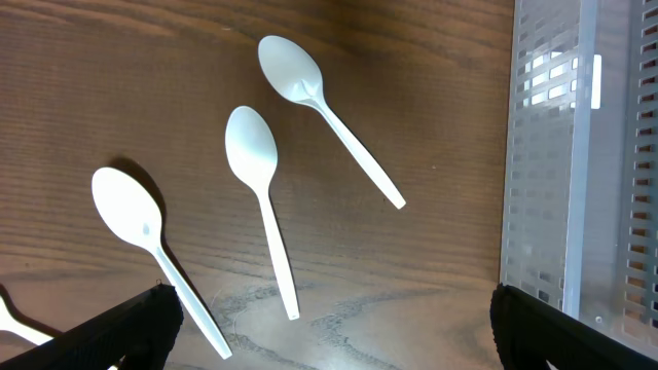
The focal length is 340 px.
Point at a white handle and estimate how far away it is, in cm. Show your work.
Location: (278, 251)
Opposite edges: (264, 192), (293, 318)
Size in pixels = sqrt((293 - 264)**2 + (318 - 192)**2) = 129 px
Real size ~ 10.1 cm
Depth = focal length * real size / size in pixels = 340 * 10.1 / 129 = 26.6 cm
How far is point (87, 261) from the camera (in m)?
0.247
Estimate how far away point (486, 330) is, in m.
0.275
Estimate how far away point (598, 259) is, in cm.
27.9
